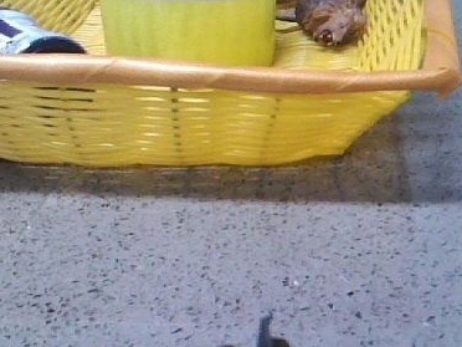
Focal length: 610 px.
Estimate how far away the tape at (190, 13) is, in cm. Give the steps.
Real span ≈ 10.4 cm
Edge pixels: (101, 8), (275, 16)
Span in pixels = √((275 − 101)² + (16 − 8)²) = 174 px
Distance = focal length × real span ÷ span in pixels = 610 × 10.4 ÷ 174 = 36.5 cm
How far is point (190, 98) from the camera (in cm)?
24.2
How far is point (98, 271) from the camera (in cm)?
23.3
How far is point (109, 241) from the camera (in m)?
0.249
